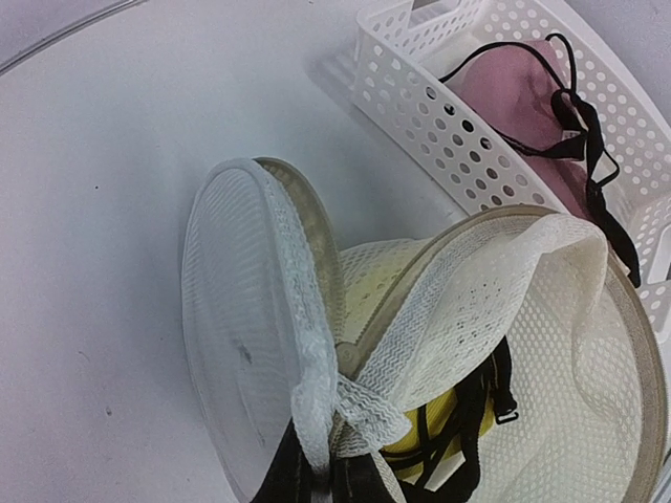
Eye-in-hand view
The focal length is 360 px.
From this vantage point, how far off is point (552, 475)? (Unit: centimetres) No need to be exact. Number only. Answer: 13
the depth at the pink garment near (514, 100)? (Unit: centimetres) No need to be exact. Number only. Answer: 26
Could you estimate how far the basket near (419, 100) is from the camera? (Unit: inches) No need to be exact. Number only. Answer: 8
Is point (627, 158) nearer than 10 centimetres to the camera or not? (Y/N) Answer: N
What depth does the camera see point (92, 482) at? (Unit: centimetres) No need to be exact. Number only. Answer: 16
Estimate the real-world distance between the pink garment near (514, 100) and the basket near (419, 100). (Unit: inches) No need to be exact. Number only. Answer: 5
